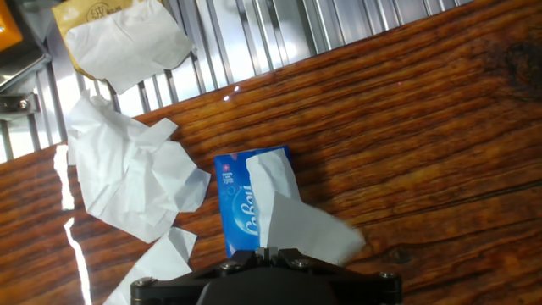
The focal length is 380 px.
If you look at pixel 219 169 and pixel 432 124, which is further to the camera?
pixel 432 124

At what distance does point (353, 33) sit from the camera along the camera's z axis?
0.515 meters

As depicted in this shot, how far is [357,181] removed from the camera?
50.0 centimetres

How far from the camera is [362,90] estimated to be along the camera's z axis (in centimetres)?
50.9

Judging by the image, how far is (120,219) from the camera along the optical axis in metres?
0.505

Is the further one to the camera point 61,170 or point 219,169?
point 61,170

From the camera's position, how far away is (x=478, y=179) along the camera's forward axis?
1.623 ft

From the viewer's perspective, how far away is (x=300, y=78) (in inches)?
20.21

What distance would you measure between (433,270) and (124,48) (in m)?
0.475

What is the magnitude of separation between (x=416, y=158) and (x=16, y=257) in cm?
54.7

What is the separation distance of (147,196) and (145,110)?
121 mm

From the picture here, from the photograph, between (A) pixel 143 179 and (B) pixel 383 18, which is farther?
(B) pixel 383 18

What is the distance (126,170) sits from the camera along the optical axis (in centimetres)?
50.2

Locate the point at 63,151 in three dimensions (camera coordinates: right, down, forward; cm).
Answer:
(-28.3, 0.3, 52.0)

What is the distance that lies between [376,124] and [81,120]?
0.381 m

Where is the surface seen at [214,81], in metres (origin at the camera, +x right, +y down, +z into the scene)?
(-0.080, -0.091, 0.519)

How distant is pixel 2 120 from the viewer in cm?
52.8

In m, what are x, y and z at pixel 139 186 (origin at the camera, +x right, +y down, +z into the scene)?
(-0.167, 0.047, 0.477)

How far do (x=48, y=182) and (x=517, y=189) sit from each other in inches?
24.20

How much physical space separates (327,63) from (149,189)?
0.283m

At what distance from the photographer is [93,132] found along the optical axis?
490mm
